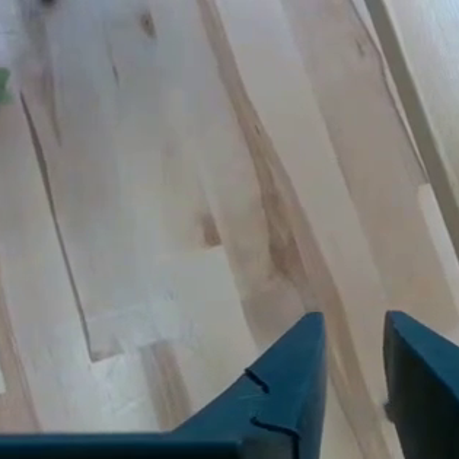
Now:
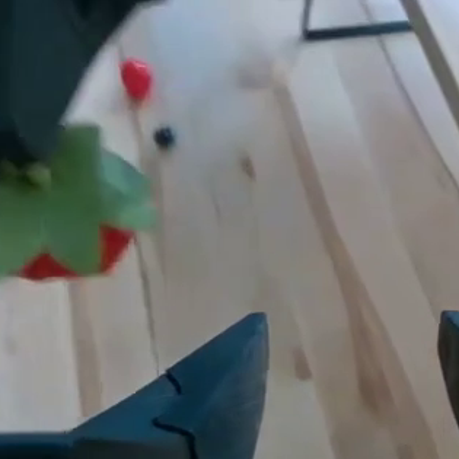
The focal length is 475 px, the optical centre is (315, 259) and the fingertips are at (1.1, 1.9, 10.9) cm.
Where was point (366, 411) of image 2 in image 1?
[277, 275]
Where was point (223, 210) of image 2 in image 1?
[121, 71]
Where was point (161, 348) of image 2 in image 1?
[63, 222]
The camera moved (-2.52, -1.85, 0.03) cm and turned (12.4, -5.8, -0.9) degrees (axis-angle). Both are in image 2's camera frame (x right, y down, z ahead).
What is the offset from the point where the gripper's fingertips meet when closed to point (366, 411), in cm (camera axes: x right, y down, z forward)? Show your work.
In image 1: (277, 275)
Lens distortion: small
Without the rotation = (277, 275) rotated by (-12.4, 5.8, 0.9) degrees = (324, 380)
Parallax in x = 324 - 366 = -42 px
Pixels from centre = 324 - 315 = 9 px
Depth = (focal length * move right - pixels from centre * move ahead) / parallax = (475 * (-2.52) - 9 * 0.03) / (-42) = (-1197 - 0.27) / (-42) = -1197.27 / (-42) = 28.5 cm
Right of the camera = (x - centre x) * depth / focal length = (366 - 315) * 28.5 / 475 = 3.1 cm
Down from the camera = (y - centre y) * depth / focal length = (411 - 259) * 28.5 / 475 = 9.1 cm
From the fingertips = (right, down, depth) - fingertips = (3.1, 9.1, 28.5) - (1.1, 1.9, 10.9) = (2.0, 7.2, 17.6) cm
Is that point where the fingertips would close? no
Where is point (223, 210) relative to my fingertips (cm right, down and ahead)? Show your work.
In image 1: (121, 71)
Lens distortion: small
Without the rotation = (121, 71) rotated by (-12.4, 5.8, 0.9) degrees = (186, 184)
Parallax in x = 186 - 223 = -37 px
Pixels from centre = 186 - 315 = -129 px
Depth = (focal length * move right - pixels from centre * move ahead) / parallax = (475 * (-2.52) - (-129) * 0.03) / (-37) = (-1197 - (-3.87)) / (-37) = -1193.13 / (-37) = 32.2 cm
Right of the camera = (x - centre x) * depth / focal length = (223 - 315) * 32.2 / 475 = -6.2 cm
Down from the camera = (y - centre y) * depth / focal length = (210 - 259) * 32.2 / 475 = -3.3 cm
From the fingertips = (right, down, depth) - fingertips = (-6.2, -3.3, 32.2) - (1.1, 1.9, 10.9) = (-7.3, -5.2, 21.3) cm
Is that point where the fingertips would close? no
